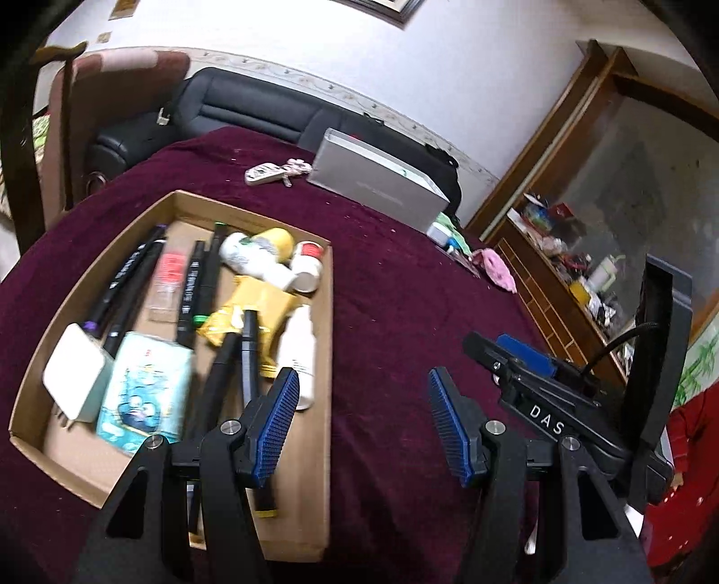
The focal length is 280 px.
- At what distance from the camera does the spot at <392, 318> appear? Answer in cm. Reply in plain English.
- The scene depth at the spot at <392, 318> is 34 cm.
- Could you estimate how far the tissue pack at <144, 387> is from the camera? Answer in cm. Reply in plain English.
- The tissue pack at <144, 387> sits 12 cm from the camera.
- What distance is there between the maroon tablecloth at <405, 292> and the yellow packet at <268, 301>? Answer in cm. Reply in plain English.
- The maroon tablecloth at <405, 292> and the yellow packet at <268, 301> are 23 cm apart.
